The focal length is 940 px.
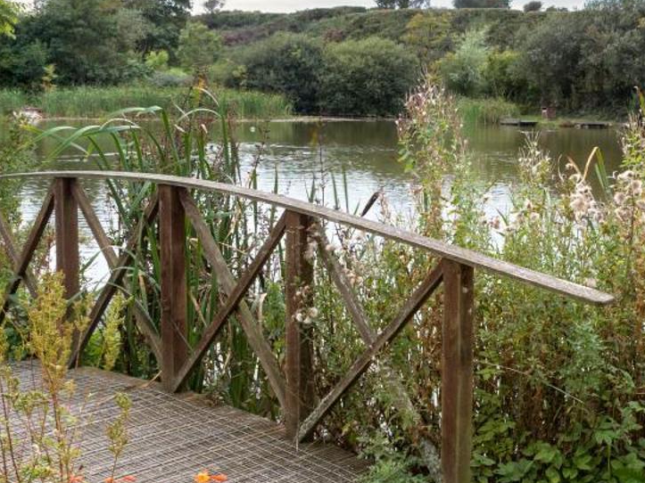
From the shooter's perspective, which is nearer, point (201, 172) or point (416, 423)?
point (416, 423)

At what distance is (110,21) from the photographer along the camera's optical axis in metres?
43.1

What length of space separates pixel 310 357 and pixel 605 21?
33.7 meters

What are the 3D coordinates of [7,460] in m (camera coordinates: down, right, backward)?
(0.83, -1.17, -3.88)

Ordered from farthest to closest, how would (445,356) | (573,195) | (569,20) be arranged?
(569,20)
(573,195)
(445,356)

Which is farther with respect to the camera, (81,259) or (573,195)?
(81,259)

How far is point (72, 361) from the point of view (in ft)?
18.0

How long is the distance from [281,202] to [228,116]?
1.63m

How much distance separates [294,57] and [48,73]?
12.2m

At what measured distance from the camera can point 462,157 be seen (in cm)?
452

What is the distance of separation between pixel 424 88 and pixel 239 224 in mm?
1230

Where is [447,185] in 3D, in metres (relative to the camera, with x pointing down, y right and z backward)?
(-0.27, 0.61, -4.54)

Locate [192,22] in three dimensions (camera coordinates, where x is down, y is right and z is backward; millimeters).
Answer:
(-11401, -6509, -50601)

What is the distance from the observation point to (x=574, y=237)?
164 inches

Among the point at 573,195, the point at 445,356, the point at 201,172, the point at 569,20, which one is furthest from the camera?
the point at 569,20

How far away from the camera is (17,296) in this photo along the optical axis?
6083 millimetres

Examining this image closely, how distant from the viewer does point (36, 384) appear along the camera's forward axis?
5.20 m

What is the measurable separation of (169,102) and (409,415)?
9.96 feet

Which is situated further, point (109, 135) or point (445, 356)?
point (109, 135)

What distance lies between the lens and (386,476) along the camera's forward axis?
142 inches

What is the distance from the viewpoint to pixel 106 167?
19.2 feet

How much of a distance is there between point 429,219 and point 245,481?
1403 millimetres

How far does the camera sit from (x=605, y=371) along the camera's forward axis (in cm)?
350
